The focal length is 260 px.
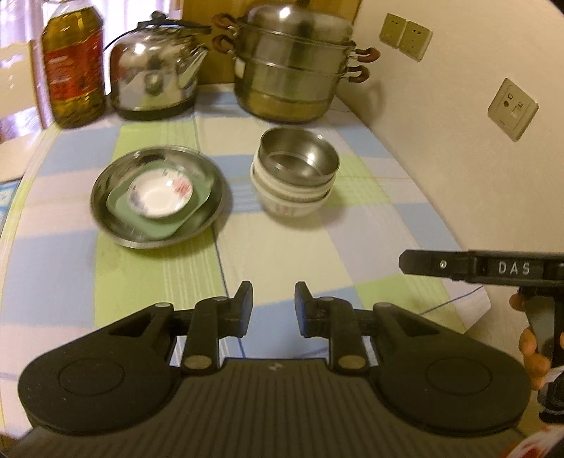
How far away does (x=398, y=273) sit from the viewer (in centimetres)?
38.8

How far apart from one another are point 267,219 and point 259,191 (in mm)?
63

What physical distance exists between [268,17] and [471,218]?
0.585 metres

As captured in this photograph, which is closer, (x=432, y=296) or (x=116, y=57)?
(x=432, y=296)

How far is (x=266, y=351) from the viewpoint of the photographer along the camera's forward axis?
282 mm

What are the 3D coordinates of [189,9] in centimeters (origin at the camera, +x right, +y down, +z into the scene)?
(-22.2, -55.5, 48.5)

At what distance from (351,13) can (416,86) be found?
1.170 ft

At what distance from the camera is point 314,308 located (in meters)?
0.104

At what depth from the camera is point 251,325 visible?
0.983ft

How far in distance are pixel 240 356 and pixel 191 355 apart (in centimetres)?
24.1

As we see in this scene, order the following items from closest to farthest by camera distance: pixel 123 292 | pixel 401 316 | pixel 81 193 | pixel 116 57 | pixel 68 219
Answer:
pixel 401 316 < pixel 123 292 < pixel 68 219 < pixel 81 193 < pixel 116 57

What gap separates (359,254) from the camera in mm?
398

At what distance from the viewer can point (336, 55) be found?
467mm

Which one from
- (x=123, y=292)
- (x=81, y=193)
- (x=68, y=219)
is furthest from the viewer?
(x=81, y=193)

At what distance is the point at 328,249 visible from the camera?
393mm

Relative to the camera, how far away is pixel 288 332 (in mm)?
302

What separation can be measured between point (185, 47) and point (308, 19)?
0.263 metres

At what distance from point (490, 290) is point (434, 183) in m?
0.273

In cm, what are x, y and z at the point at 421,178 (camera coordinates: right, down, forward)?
(34.8, -10.8, 55.4)

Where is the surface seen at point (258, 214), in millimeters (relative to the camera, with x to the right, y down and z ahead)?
(-26, -14, 411)

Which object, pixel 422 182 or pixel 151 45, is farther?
pixel 422 182

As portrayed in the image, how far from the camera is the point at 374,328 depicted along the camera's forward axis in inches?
3.46
